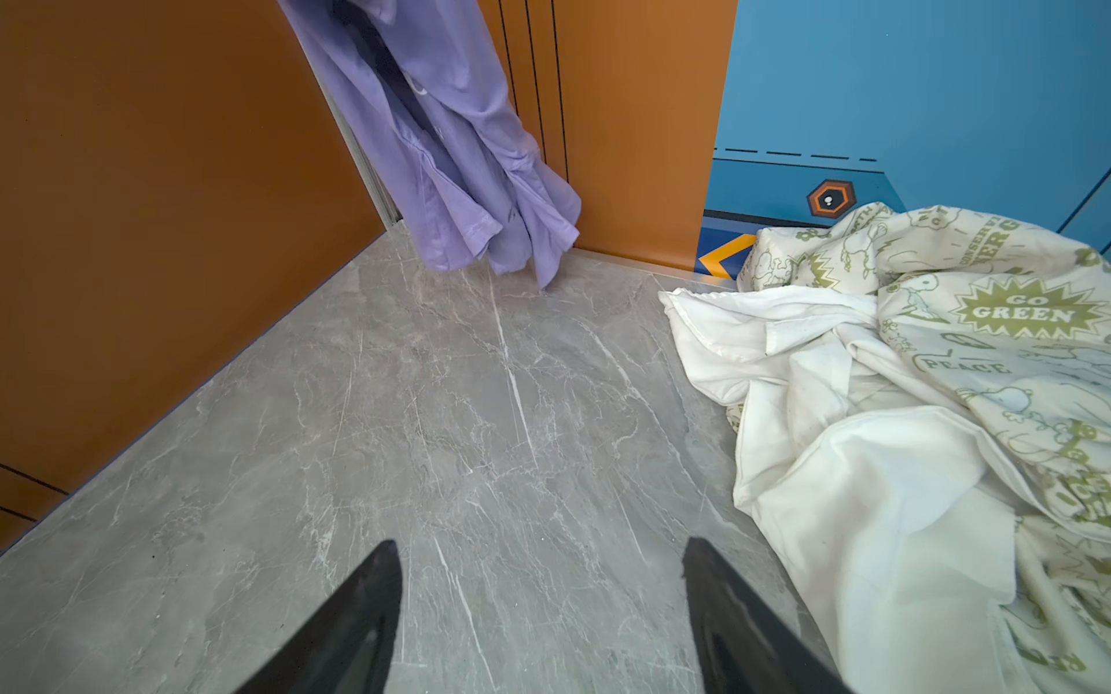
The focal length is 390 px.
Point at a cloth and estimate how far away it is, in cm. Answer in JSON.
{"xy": [480, 198], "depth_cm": 42.8}
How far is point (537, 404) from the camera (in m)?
0.449
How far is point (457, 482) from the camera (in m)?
0.400
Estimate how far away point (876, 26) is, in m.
0.344
